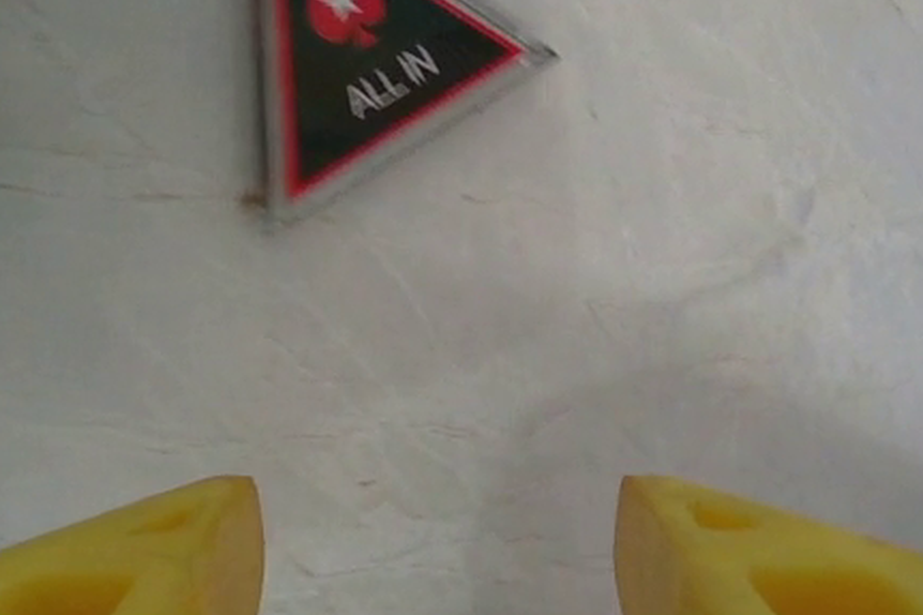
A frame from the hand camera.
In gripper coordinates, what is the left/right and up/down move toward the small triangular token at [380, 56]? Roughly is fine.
It's 1 cm to the left and 3 cm up.
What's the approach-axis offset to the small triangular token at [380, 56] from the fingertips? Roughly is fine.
It's 9 cm.
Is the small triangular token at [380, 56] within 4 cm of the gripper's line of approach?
yep
